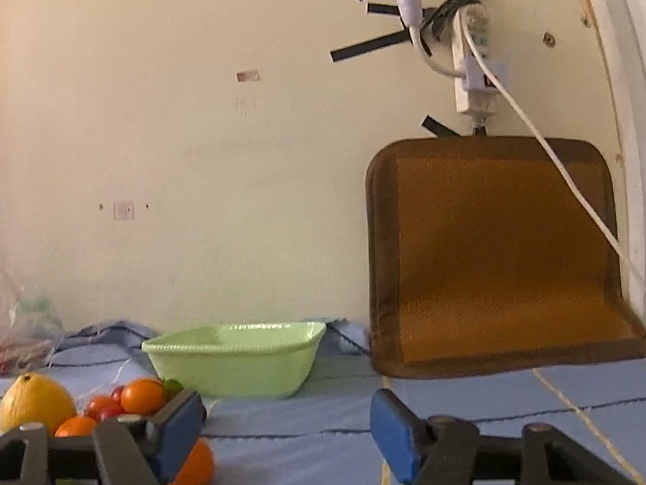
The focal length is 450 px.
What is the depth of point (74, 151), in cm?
61.9
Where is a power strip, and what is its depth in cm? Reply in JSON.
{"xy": [474, 66], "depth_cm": 45.9}
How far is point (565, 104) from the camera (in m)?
0.511
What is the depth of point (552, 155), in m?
0.404
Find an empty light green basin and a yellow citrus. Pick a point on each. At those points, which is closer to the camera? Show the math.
Empty light green basin: pixel (235, 358), depth ~ 39.8 cm
Yellow citrus: pixel (36, 405), depth ~ 28.7 cm
Comparison: 28.7 < 39.8
Closer: yellow citrus
